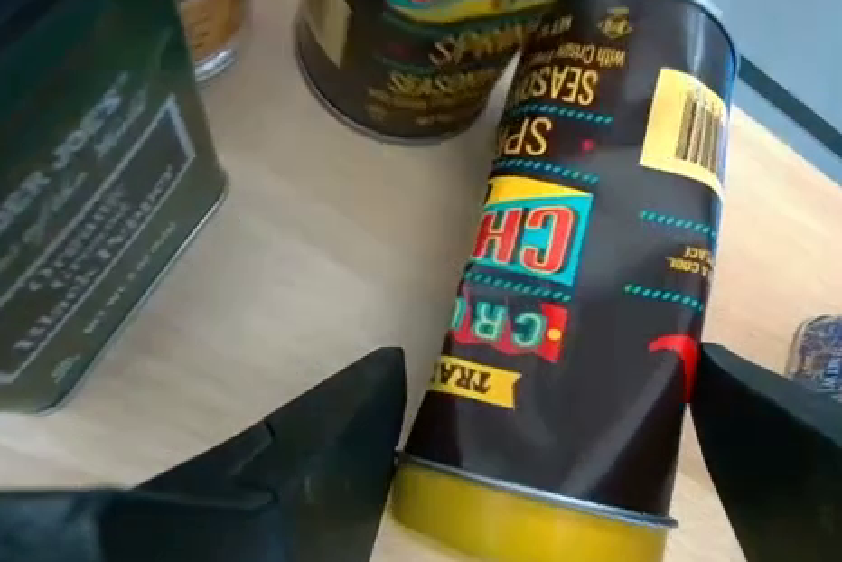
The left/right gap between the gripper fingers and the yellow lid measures 0.3 centimeters to the left.
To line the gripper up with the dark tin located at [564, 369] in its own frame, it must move 1.0 centimeters up.
